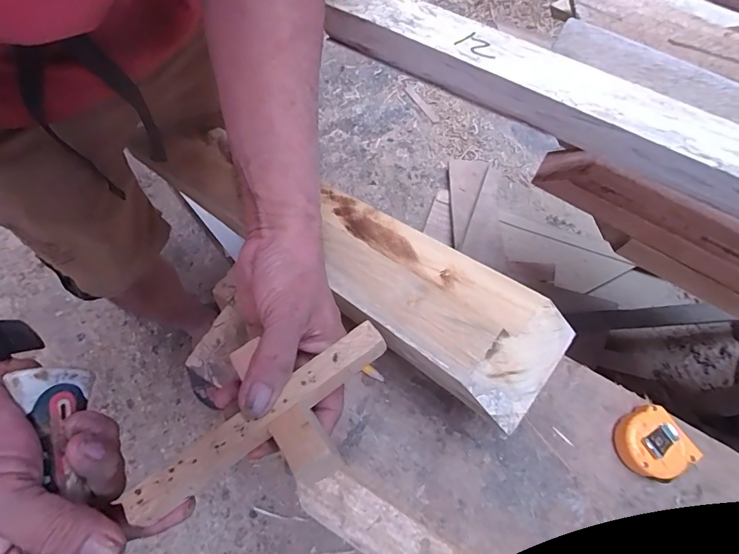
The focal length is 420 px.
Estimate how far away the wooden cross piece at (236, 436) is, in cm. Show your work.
Edges: (126, 519), (378, 332)
Real size: about 18.7 cm
Apparent size = sqrt((378 - 126)^2 + (519 - 332)^2) = 314 px
Depth = focal length * real size / apparent size = 420 * 18.7 / 314 = 25.0 cm
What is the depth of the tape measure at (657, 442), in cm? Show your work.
Edges: (625, 413), (677, 477)
Real size: about 7.7 cm
Apparent size = sqrt((677 - 625)^2 + (477 - 413)^2) = 82 px
Depth = focal length * real size / apparent size = 420 * 7.7 / 82 = 39.4 cm
